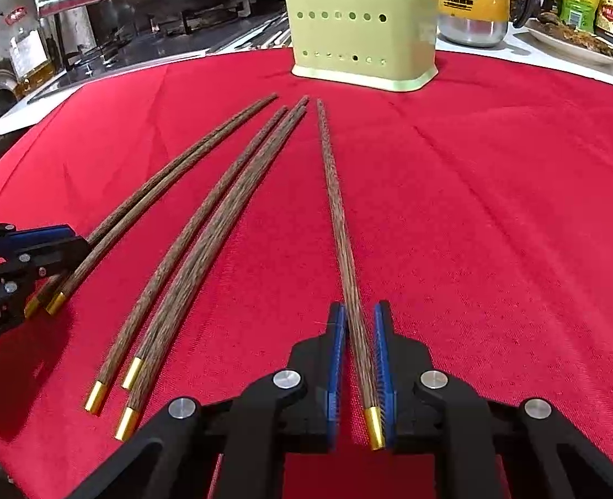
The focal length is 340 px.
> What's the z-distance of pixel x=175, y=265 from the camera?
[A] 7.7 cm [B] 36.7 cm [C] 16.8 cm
[C] 16.8 cm
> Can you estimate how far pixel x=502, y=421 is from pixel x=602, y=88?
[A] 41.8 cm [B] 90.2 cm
[A] 41.8 cm
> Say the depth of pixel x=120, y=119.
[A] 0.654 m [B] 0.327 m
[B] 0.327 m
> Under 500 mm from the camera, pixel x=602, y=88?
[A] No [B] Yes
[B] Yes
